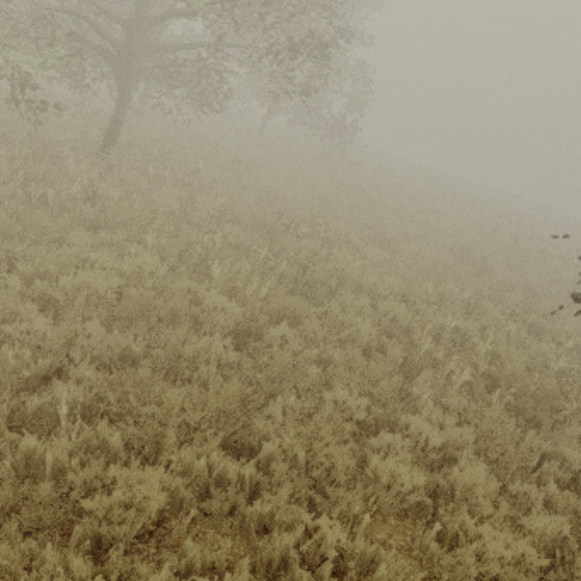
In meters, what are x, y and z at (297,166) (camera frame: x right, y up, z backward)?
(0.35, 4.68, -20.14)

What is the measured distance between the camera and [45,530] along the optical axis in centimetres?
464

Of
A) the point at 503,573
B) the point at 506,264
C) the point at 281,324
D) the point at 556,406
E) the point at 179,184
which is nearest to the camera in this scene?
the point at 503,573

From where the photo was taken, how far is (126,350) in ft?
21.7

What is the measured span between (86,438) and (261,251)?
18.3 ft

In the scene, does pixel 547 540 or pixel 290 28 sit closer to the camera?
pixel 547 540

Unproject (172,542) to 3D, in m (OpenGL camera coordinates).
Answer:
(-0.85, -1.93, -4.76)

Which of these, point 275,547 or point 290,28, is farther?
point 290,28

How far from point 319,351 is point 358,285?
3.46 metres

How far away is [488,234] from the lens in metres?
20.0

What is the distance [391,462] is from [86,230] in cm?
720

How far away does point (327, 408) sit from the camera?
5683mm

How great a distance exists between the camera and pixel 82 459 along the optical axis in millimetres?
5099

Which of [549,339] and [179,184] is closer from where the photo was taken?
[549,339]

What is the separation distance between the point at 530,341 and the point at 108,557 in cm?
782

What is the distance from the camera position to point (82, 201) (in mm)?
10051

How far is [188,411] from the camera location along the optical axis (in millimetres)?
5448

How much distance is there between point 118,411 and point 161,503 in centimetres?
129

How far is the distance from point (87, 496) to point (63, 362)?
1.91 metres

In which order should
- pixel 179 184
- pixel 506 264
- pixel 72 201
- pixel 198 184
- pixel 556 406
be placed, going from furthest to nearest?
pixel 506 264 > pixel 179 184 > pixel 198 184 > pixel 72 201 > pixel 556 406

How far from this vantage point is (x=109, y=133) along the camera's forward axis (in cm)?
1403

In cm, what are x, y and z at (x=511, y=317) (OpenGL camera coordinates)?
(445, -54, -1041)
